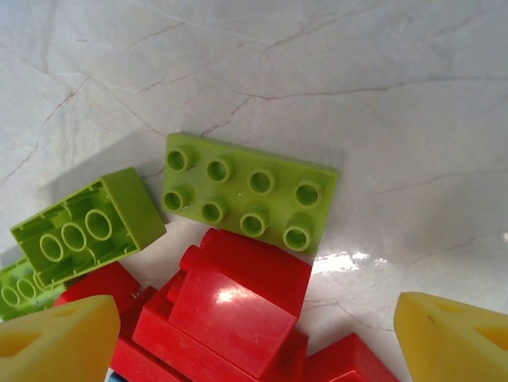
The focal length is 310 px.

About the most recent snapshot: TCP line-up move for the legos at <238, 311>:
0.2 inches to the left, then 0.3 inches down
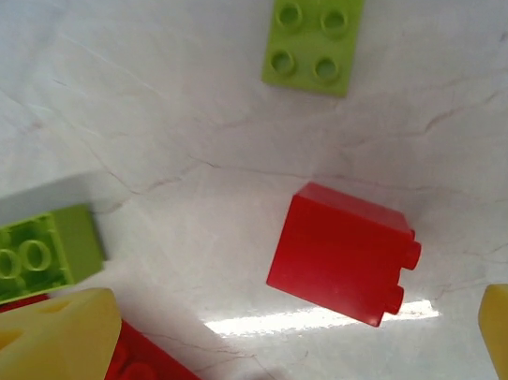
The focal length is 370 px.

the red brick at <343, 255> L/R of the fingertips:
right
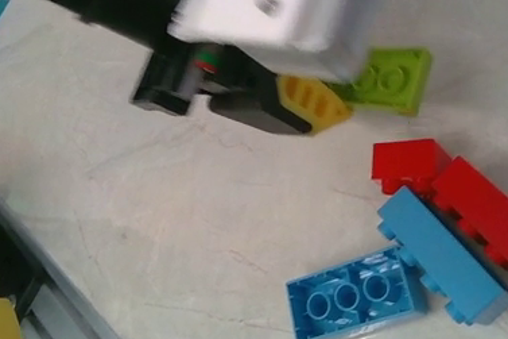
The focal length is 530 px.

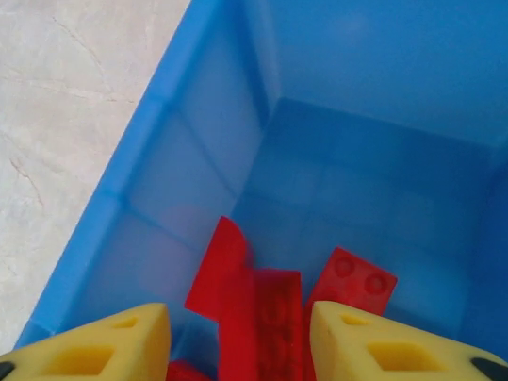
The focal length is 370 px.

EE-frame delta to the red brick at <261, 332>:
0.4 inches to the right, then 2.1 inches down, then 1.7 inches forward
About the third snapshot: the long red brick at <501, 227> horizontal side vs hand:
right
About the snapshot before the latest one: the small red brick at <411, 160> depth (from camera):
10.0 inches
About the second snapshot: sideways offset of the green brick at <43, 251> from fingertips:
4.0 inches to the left
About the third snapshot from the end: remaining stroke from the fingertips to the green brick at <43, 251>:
2.0 inches
